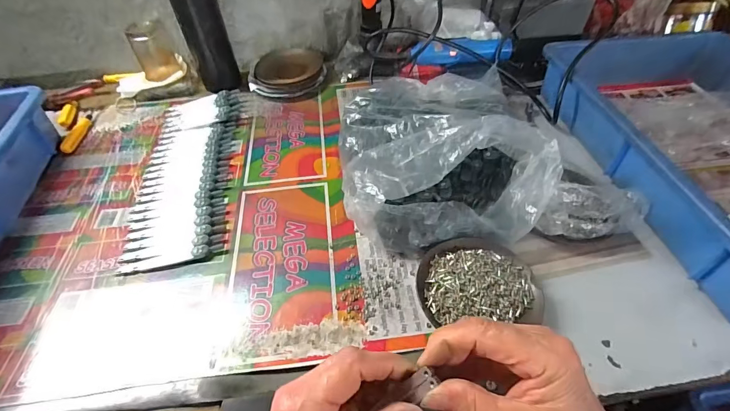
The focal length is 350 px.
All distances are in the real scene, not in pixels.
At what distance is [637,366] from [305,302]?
29.9cm

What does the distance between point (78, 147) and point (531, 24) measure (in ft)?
2.508

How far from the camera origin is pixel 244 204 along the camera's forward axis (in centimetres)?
43.6

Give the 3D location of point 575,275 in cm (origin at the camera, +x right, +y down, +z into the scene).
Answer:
(21.6, 7.2, 36.2)

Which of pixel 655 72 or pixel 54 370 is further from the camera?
pixel 655 72

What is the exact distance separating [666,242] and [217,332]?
1.531 feet

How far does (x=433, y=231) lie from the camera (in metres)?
0.368

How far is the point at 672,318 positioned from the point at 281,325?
0.365 m

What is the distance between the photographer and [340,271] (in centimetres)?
37.0

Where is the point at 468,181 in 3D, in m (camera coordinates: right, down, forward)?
(0.129, -0.030, 0.437)

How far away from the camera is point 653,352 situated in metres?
0.310

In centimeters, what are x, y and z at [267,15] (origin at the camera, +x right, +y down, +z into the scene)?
(-16.7, -32.6, 60.5)

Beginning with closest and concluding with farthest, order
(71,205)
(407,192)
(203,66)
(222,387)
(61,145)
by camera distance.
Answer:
(222,387) < (407,192) < (71,205) < (61,145) < (203,66)

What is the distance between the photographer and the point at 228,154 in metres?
0.495

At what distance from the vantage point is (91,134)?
53.0cm

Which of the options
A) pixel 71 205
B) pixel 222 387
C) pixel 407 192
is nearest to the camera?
pixel 222 387

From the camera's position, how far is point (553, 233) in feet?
1.225

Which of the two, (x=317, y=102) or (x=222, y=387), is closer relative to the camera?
(x=222, y=387)

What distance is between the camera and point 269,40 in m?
0.636

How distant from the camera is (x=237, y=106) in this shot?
1.830ft

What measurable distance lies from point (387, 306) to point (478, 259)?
0.102m

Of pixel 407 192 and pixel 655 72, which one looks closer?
pixel 407 192

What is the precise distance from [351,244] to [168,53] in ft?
1.607
